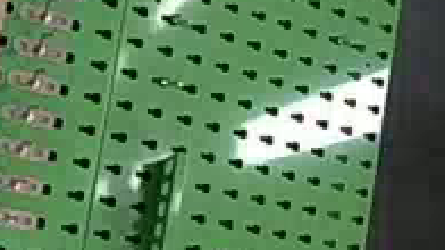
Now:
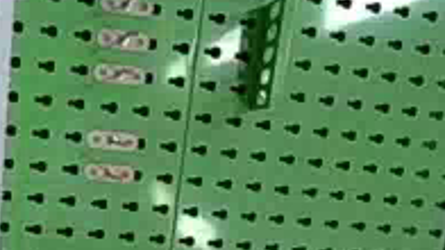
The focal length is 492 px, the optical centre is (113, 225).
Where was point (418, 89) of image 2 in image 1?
[307, 247]
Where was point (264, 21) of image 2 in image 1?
[158, 178]
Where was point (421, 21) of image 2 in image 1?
[306, 184]
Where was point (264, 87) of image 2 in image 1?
[157, 240]
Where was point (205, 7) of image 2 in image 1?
[101, 158]
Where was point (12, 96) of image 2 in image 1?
out of view
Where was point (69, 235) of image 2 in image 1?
out of view
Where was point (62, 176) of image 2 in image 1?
out of view
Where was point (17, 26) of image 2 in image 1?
out of view
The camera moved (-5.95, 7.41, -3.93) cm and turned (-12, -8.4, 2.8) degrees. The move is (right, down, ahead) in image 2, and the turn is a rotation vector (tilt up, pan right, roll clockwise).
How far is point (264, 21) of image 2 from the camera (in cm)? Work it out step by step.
Match in image 1: (158, 178)
Lens distortion: small
With the camera's turn undone = (158, 178) rotated by (12, 8.4, -2.8) degrees = (231, 63)
Parallax in y = 63 - 21 = 42 px
Pixels from centre = 63 - 225 = -162 px
Depth = (focal length × move down - pixels from centre × move ahead) / parallax = (492 × 7.41 - (-162) × (-3.93)) / 42 = (3645.72 - 636.66) / 42 = 3009.06 / 42 = 71.6 cm
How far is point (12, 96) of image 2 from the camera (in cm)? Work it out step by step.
Match in image 1: out of view, so can't triangulate
Estimated depth ≈ 74.1 cm
